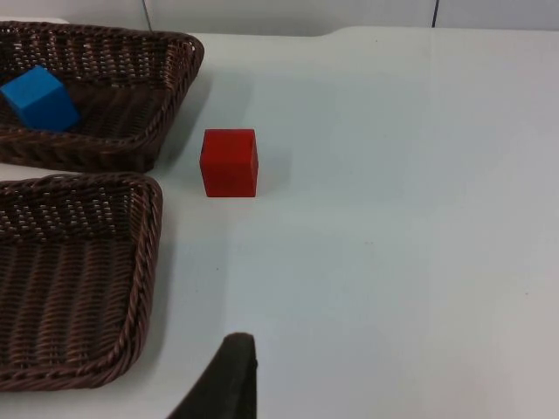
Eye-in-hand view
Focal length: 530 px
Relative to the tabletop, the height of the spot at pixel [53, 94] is 6.4 centimetres.
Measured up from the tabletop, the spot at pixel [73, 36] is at 6.5 centimetres.
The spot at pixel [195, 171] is 0.0 centimetres above the tabletop.
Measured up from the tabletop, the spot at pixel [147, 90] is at 1.6 centimetres.
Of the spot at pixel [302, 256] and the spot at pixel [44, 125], the spot at pixel [302, 256] is lower.
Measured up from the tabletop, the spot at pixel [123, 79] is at 2.1 centimetres.
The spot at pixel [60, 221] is 3.0 centimetres above the tabletop.
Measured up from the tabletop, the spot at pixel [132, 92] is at 1.6 centimetres.
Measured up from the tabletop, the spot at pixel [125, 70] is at 3.0 centimetres.
